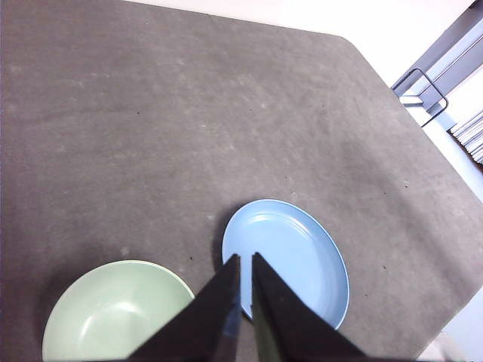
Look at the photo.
- How much further along its pointing direction must the tool tip go to reach the level of the plate at 272,228 (inches)?
- Looks like 13.8 inches.
- Where's the plate at 272,228 relative to the claw, left or right?
- Right, I think.
